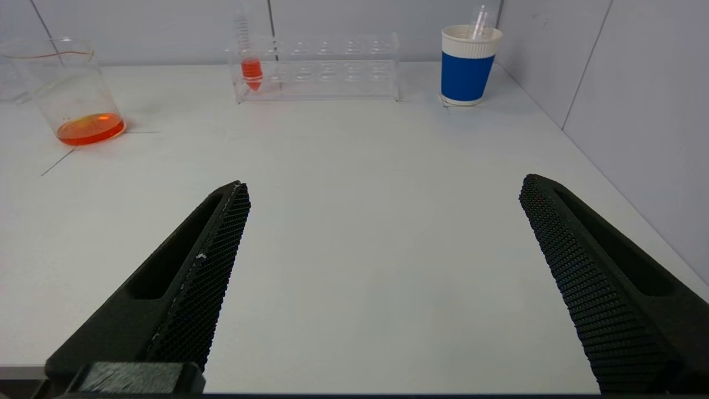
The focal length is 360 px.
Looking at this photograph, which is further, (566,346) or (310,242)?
(310,242)

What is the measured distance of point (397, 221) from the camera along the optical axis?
0.32m

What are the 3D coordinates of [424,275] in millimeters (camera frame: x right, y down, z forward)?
(50, 54, 273)

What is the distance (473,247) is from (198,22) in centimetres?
61.3

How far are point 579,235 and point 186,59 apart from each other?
738 millimetres

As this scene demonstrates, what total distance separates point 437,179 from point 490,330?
0.17 metres

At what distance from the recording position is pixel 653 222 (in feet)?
1.02

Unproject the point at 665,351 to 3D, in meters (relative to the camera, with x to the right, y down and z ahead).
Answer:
(0.056, 0.026, 0.064)

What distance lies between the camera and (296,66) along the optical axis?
2.064 feet

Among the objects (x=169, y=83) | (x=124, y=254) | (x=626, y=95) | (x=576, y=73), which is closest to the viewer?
(x=124, y=254)

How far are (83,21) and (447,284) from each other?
75.1cm

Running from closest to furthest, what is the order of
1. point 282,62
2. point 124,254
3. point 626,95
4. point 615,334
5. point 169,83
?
1. point 615,334
2. point 124,254
3. point 626,95
4. point 169,83
5. point 282,62

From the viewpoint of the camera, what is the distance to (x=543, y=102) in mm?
491

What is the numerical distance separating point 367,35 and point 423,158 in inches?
13.92

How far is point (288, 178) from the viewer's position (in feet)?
1.22

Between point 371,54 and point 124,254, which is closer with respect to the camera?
point 124,254

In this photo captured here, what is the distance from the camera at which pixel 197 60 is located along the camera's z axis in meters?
0.67

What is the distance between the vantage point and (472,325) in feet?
0.78

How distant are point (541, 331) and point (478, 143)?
247 millimetres

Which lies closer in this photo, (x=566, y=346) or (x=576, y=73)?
(x=566, y=346)

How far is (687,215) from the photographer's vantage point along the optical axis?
27.9 cm

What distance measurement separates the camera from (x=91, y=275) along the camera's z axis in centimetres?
27.5

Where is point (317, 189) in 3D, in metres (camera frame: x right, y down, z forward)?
(-0.040, -0.015, 0.358)
